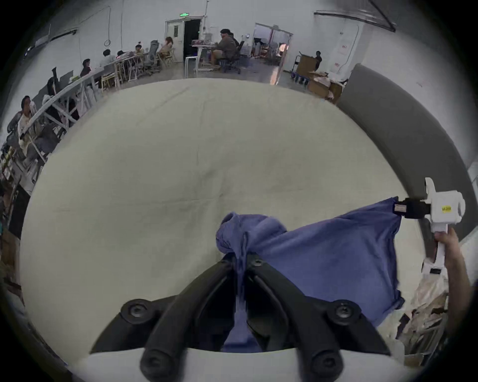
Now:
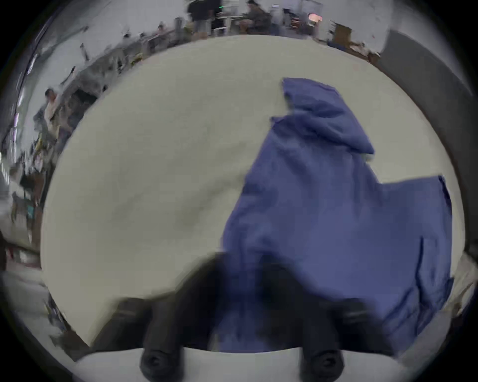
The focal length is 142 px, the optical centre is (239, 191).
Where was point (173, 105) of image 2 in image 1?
[129, 214]
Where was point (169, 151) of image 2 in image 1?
[135, 272]
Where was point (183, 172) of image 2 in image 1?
[150, 293]
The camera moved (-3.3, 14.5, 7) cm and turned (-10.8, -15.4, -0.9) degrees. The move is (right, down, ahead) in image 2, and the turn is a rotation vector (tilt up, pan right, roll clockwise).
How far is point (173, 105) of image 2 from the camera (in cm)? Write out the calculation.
Same point in image 1: (129, 214)
Lens distortion: too large to triangulate
Depth by eye ≈ 20.0 cm
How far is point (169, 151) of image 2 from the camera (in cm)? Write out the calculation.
Same point in image 1: (135, 272)
Lens distortion: too large to triangulate
Depth by eye ≈ 16.0 cm
